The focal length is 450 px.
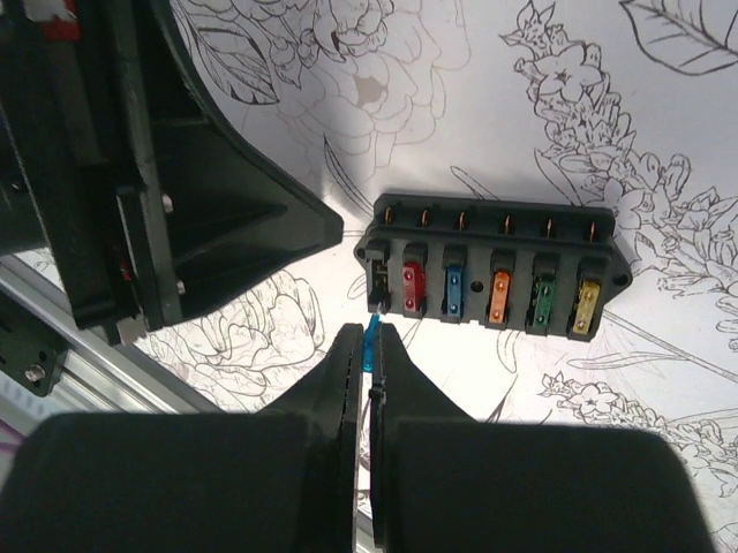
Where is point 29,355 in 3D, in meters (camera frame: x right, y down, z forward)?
(-0.250, 0.055, 0.326)

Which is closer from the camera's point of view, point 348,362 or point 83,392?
point 348,362

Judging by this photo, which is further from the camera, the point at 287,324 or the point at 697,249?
the point at 287,324

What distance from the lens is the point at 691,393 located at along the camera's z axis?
0.198 metres

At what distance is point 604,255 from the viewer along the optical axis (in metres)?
0.158

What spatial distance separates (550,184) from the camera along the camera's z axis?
0.177m

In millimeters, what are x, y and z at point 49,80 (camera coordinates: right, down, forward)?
(-67, -42, 93)

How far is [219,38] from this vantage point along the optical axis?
19.0 cm

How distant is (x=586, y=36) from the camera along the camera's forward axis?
151 mm

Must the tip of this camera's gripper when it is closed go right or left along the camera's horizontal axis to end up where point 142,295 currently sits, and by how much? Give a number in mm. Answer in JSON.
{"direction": "left", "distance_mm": 61}

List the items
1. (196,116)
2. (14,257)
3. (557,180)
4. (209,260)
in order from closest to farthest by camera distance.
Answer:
(196,116) < (209,260) < (557,180) < (14,257)

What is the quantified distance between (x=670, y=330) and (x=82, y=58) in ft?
0.722

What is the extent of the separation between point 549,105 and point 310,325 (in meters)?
0.156

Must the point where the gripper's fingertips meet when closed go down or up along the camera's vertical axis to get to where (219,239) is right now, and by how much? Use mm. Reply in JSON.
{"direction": "up", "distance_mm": 31}

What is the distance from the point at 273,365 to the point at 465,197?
0.153 metres

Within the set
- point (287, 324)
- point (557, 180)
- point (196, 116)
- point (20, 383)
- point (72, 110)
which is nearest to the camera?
point (72, 110)

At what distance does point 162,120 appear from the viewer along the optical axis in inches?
4.66

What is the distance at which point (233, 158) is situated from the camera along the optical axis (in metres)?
0.141

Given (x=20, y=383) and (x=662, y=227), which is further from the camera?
(x=20, y=383)

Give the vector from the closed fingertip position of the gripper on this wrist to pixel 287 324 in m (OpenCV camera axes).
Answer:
(-0.041, 0.007, 0.103)

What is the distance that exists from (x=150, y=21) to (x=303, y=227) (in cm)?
8.6

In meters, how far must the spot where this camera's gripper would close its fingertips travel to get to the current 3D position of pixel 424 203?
0.068

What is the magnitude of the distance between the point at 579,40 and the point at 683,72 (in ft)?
0.114

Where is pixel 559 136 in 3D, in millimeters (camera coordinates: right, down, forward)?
(70, -53, 168)

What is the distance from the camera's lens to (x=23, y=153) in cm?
9.6

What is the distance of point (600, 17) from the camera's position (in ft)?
0.485

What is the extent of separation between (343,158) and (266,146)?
37 mm
